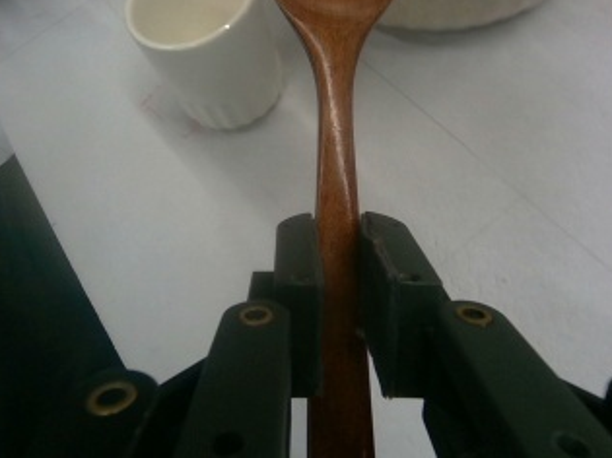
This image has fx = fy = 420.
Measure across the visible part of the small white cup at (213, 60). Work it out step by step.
Physical span ≈ 6.5 cm
Edge pixels: (148, 60), (278, 60)
Span in pixels = 278 − 148 = 130 px
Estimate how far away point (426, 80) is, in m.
0.230
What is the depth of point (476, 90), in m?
0.223
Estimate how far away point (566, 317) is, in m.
0.177
